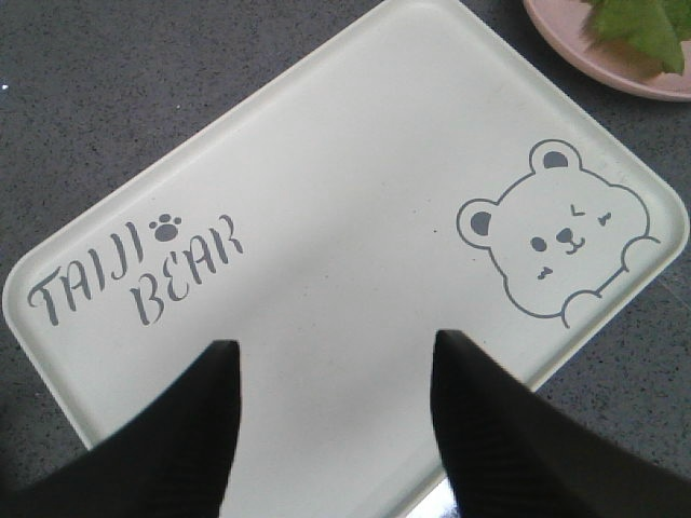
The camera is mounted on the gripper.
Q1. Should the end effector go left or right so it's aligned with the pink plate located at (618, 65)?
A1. right

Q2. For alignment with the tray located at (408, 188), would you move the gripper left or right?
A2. right

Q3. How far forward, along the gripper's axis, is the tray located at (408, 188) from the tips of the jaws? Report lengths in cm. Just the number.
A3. 24.6

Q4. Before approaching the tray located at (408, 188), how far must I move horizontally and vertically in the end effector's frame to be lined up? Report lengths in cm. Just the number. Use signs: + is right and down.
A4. (5.5, 3.1)

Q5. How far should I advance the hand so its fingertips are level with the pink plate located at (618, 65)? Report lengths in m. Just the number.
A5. 0.293

